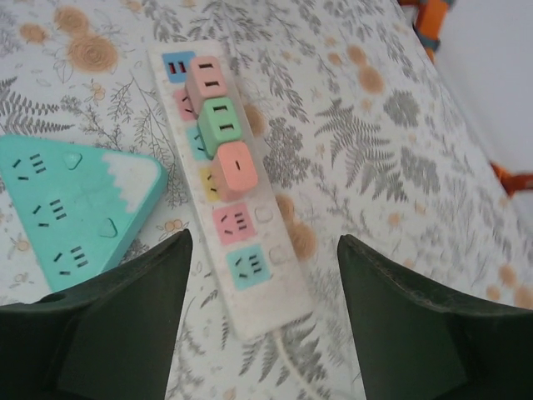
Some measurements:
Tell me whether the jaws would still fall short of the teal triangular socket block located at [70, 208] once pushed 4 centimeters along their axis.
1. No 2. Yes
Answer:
2.
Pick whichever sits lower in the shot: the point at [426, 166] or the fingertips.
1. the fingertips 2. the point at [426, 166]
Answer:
1.
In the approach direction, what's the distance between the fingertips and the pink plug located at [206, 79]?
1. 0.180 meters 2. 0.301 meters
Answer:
1.
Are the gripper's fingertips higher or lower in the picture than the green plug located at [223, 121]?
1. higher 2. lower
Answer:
2.
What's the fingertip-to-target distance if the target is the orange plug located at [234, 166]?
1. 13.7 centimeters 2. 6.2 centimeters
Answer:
1.
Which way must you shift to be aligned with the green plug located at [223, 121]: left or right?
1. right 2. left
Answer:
2.
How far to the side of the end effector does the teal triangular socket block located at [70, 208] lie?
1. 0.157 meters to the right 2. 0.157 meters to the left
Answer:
2.
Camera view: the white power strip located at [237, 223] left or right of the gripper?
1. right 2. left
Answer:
2.
